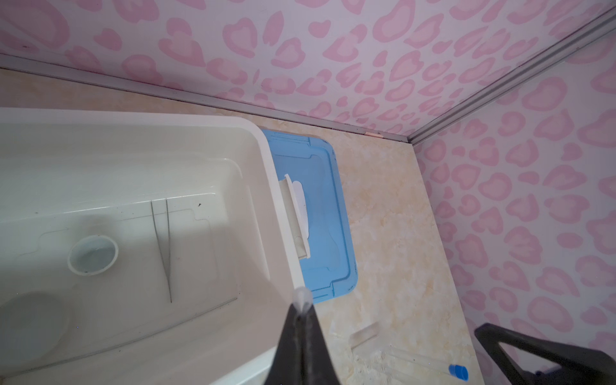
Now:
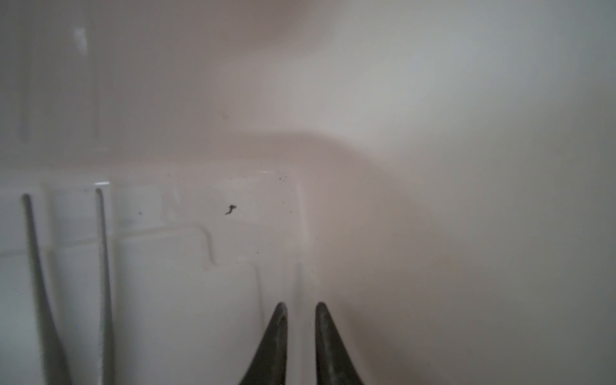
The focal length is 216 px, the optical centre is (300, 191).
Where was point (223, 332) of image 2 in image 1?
[199, 238]
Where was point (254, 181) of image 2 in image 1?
[206, 196]
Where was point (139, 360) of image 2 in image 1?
[176, 243]
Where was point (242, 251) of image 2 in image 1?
[203, 216]
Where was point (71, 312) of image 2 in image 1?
[159, 229]
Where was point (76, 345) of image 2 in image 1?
[161, 238]
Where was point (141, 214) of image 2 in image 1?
[175, 206]
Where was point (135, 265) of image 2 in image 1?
[174, 219]
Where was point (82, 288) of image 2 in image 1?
[162, 224]
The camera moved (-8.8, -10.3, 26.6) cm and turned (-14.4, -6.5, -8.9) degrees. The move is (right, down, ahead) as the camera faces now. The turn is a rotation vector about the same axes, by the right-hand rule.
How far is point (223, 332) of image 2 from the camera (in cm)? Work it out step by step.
Match in image 1: (199, 238)
Lens distortion: small, but non-square pixels can throw off triangulation
Depth ≈ 10.0 cm
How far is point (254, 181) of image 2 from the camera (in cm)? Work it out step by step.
Match in image 1: (206, 196)
Lens distortion: small
Without the rotation = (206, 196) rotated by (14.4, 6.5, 8.9) degrees = (236, 129)
Shift in y = 129 − 181 = -52 px
Pixels from centre = 129 − 191 = -62 px
Depth = (focal length × move down − pixels from centre × move ahead) ÷ shift = (216 × (-10.3) − (-62) × 26.6) ÷ (-52) = (-2224.8 − (-1649.2)) ÷ (-52) = -575.6 ÷ (-52) = 11.1 cm
